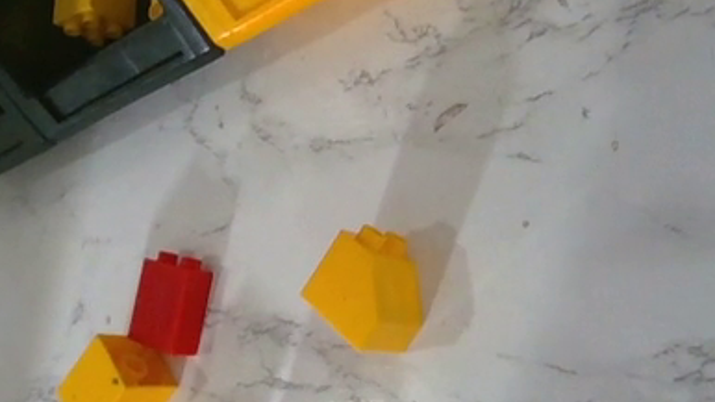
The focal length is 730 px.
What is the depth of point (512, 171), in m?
0.25
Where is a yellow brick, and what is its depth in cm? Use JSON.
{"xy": [117, 388], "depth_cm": 31.1}
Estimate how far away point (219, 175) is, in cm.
34.0
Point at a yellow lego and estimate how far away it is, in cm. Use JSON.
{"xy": [363, 286], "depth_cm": 24.3}
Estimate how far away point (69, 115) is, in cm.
36.9
